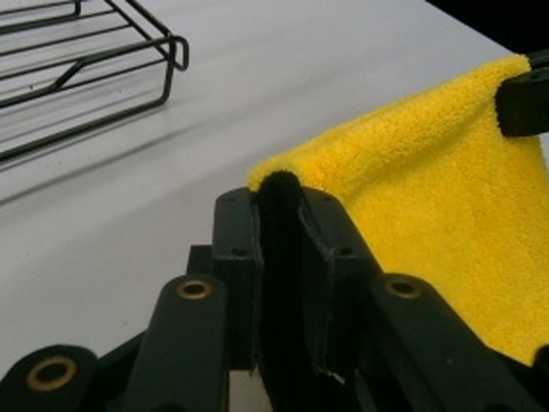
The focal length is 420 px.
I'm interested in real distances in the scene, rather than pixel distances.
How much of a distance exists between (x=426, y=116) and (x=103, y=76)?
0.651 feet

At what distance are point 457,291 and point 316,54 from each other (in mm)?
226

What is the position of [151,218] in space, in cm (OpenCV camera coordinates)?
(-5.9, 0.6, 19.6)

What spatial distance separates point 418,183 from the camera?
0.494 ft

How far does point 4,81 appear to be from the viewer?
0.736 ft

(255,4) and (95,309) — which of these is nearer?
(95,309)

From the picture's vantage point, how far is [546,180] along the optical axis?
0.180 metres

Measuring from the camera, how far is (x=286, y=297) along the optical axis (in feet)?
0.268

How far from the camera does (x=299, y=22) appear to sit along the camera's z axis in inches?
14.31

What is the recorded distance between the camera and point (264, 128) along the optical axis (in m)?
0.261

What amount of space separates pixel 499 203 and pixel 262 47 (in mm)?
215

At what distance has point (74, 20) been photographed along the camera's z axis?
279 millimetres

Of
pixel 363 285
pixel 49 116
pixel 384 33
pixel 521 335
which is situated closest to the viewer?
pixel 363 285

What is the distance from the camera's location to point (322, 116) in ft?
0.932

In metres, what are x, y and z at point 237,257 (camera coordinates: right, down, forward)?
(-0.006, 0.008, 0.065)

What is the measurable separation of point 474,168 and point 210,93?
167 millimetres

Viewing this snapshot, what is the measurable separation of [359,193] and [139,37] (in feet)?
0.751

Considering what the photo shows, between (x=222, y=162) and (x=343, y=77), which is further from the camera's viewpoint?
(x=343, y=77)

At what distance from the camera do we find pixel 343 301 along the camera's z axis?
0.065m

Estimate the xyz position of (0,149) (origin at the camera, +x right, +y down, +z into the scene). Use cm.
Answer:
(-13.7, -2.9, 19.6)

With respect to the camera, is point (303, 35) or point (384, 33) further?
point (384, 33)

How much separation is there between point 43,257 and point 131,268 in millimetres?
38

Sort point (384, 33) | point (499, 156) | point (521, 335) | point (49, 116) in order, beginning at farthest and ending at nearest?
point (384, 33), point (49, 116), point (521, 335), point (499, 156)
